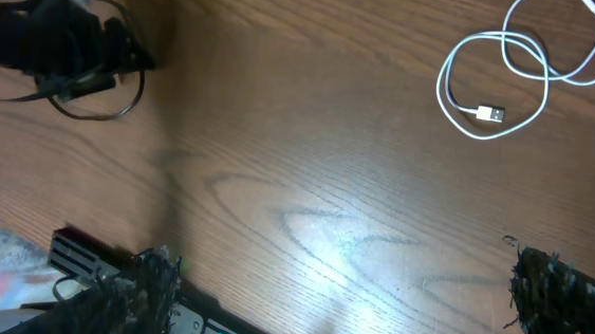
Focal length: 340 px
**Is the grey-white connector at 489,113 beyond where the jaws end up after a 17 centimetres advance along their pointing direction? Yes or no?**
Yes

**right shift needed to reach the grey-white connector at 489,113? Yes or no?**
Yes

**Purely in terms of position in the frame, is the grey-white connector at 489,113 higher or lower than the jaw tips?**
Higher

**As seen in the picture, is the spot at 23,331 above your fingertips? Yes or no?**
No

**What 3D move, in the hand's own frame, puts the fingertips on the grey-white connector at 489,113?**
Right 16.2 centimetres / down 3.5 centimetres / forward 27.9 centimetres

